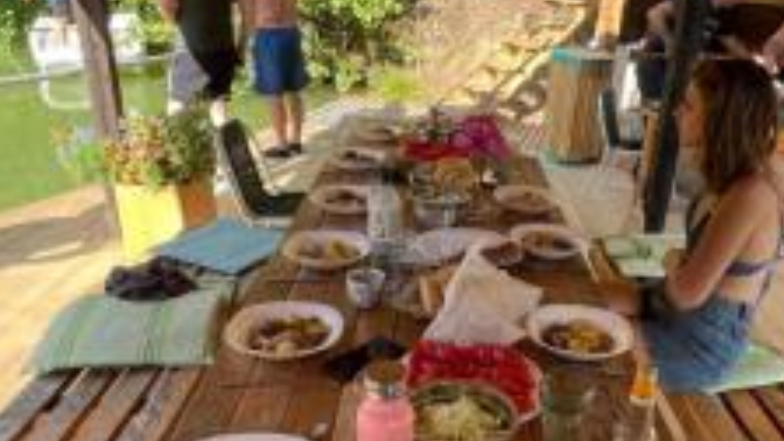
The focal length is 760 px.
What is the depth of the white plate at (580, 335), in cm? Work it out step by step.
Edges: (526, 328), (635, 341)
Actual span ≈ 31.1 cm
Span in pixels = √((635 − 526)² + (341 − 328)²) = 110 px
Distance from the camera = focal length × actual span ÷ span in pixels = 760 × 31.1 ÷ 110 = 214.9 cm
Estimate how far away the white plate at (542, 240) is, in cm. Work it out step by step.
Edges: (508, 240), (586, 246)
Actual span ≈ 28.4 cm
Span in pixels = √((586 − 508)² + (246 − 240)²) = 78 px
Distance from the camera = focal length × actual span ÷ span in pixels = 760 × 28.4 ÷ 78 = 276.7 cm
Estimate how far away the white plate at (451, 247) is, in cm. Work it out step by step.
Edges: (408, 260), (506, 235)
Actual span ≈ 34.3 cm
Span in pixels = √((506 − 408)² + (260 − 235)²) = 101 px
Distance from the camera = focal length × actual span ÷ span in pixels = 760 × 34.3 ÷ 101 = 258.1 cm
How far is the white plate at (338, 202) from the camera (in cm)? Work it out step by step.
Edges: (308, 198), (367, 199)
Actual span ≈ 24.4 cm
Span in pixels = √((367 − 308)² + (199 − 198)²) = 59 px
Distance from the camera = focal length × actual span ÷ span in pixels = 760 × 24.4 ÷ 59 = 314.3 cm
